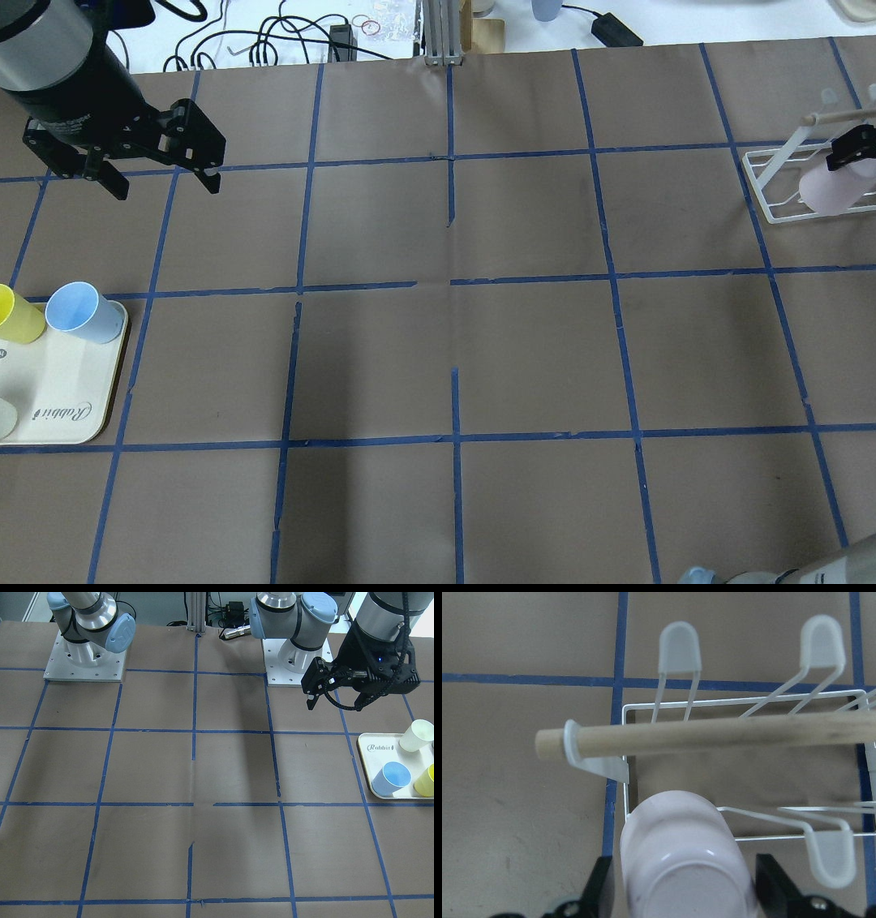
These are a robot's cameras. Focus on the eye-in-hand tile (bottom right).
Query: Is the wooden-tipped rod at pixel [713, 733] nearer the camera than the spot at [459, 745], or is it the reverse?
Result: wooden-tipped rod at pixel [713, 733]
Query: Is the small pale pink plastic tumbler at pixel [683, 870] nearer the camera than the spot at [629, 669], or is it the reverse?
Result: small pale pink plastic tumbler at pixel [683, 870]
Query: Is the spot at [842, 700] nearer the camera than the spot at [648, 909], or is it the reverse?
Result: spot at [648, 909]
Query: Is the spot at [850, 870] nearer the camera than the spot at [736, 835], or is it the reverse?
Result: spot at [850, 870]
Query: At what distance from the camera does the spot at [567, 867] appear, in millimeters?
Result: 294
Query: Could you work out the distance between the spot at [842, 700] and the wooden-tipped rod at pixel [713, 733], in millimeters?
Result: 235
